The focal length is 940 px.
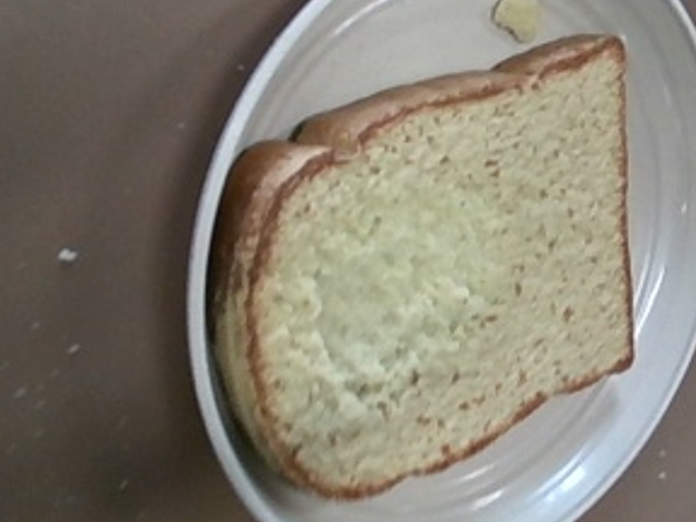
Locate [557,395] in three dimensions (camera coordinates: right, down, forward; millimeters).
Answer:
(72, 46, 316)

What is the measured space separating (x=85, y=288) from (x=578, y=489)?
0.18m

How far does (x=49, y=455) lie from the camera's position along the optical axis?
0.24 meters

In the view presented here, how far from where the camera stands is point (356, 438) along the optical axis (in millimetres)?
255

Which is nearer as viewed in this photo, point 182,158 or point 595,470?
point 182,158

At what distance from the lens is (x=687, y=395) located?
0.38 m

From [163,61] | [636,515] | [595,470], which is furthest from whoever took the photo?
[636,515]

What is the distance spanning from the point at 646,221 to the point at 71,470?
20.1cm

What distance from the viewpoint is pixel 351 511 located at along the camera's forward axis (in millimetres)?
273

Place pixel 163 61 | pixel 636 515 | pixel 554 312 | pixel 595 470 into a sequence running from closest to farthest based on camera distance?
pixel 163 61, pixel 554 312, pixel 595 470, pixel 636 515

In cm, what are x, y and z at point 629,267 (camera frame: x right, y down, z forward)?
(9.3, 0.2, 30.2)

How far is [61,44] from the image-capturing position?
21.6 cm

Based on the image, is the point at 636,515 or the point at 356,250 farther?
the point at 636,515

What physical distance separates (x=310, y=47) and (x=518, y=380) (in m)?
0.12

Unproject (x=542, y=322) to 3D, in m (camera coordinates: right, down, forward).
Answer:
(0.061, 0.019, 0.287)

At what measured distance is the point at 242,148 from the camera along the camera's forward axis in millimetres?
237

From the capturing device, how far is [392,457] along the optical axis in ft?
0.87

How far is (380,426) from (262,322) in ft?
0.17

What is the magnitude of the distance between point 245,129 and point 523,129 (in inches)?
3.22

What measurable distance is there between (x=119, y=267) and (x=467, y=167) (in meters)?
0.09

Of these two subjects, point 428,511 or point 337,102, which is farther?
point 428,511

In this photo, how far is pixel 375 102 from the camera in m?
0.25

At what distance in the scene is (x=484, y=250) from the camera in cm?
26.7
